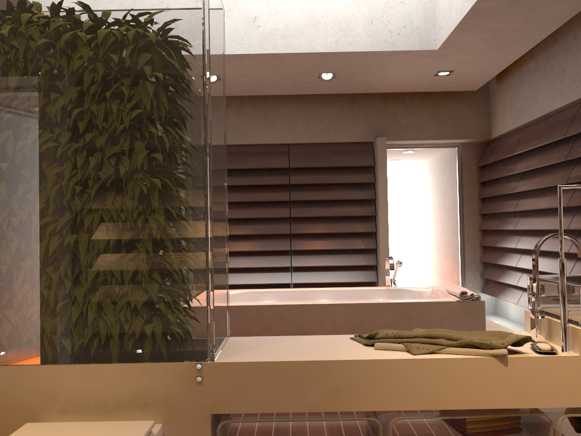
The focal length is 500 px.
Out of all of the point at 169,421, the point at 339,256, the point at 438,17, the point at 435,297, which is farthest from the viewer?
the point at 339,256

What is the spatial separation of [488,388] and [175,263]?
987 mm

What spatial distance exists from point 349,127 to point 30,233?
4724 mm

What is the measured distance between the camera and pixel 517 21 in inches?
146

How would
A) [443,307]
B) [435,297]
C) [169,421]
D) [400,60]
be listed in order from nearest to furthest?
[169,421] < [443,307] < [435,297] < [400,60]

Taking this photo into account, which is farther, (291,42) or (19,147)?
(291,42)

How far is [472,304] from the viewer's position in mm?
3323

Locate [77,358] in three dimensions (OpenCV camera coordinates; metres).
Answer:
(-0.63, 0.41, 1.48)

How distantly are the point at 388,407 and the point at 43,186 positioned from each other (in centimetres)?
121

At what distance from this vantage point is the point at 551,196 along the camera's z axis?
14.6 ft

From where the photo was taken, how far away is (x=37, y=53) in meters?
1.50

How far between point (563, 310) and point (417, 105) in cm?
468

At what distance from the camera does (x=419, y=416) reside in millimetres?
1478

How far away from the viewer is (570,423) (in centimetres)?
170

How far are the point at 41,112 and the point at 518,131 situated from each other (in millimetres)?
4949

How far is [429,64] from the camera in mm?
4664

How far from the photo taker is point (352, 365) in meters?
1.48

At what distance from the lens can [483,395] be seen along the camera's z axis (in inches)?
57.9

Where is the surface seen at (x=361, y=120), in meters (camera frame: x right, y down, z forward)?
(0.83, -1.13, 5.85)

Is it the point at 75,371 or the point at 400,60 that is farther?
the point at 400,60

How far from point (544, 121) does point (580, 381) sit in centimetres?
385

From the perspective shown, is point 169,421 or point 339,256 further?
point 339,256

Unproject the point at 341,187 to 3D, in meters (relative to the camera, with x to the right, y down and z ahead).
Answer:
(0.59, -0.35, 5.83)
